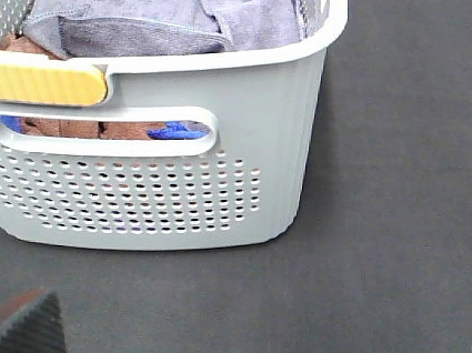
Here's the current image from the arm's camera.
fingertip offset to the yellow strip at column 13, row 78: left 12 cm, then up 2 cm, then forward 16 cm
